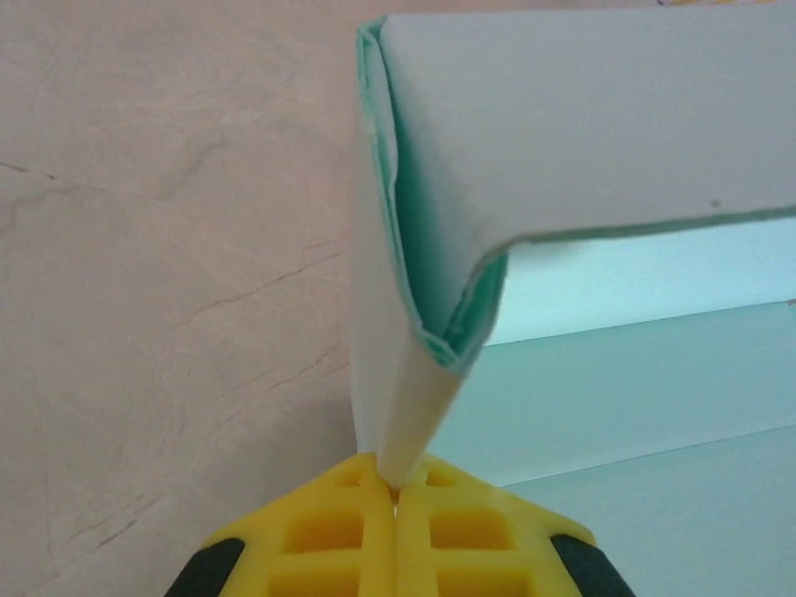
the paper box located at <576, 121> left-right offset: 0.020m to the right.
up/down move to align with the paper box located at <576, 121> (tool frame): 0.066m up.
